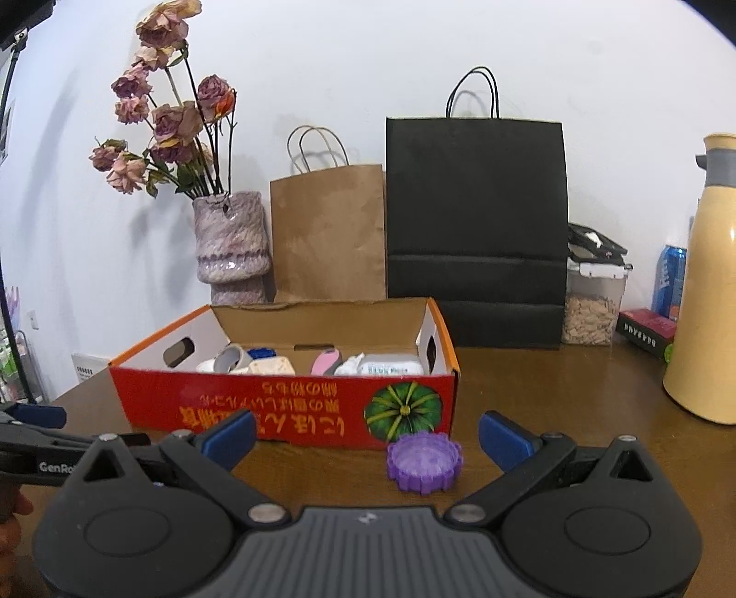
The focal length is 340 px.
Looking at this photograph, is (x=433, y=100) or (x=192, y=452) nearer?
(x=192, y=452)

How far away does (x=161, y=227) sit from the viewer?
0.67 meters

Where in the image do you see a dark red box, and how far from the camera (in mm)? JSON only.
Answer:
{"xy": [646, 331], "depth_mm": 407}

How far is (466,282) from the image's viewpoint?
0.46 metres

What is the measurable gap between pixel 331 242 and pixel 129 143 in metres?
0.66

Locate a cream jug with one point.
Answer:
(709,285)

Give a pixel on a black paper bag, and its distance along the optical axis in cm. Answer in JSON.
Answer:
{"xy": [476, 229], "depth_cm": 43.4}

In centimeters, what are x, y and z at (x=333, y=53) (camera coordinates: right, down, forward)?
(-6.6, -51.5, 47.3)

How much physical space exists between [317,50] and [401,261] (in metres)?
0.45

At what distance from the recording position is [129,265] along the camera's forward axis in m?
0.73

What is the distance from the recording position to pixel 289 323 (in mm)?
485

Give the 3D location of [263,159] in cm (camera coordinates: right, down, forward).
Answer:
(-20.2, -33.0, 57.2)

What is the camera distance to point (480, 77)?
1.449ft

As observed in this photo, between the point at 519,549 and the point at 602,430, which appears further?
the point at 602,430

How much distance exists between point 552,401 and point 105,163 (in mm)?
848

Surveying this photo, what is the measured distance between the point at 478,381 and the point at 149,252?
2.568 feet

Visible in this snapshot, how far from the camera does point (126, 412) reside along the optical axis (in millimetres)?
290

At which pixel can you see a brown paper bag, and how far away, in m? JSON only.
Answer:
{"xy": [326, 234], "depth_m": 0.525}

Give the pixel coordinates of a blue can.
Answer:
[669, 280]

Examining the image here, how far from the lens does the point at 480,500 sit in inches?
2.38

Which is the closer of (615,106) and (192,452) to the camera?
(192,452)

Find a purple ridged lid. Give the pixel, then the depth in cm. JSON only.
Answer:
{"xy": [423, 462], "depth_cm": 22.4}

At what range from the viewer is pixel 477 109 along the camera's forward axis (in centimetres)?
46.6
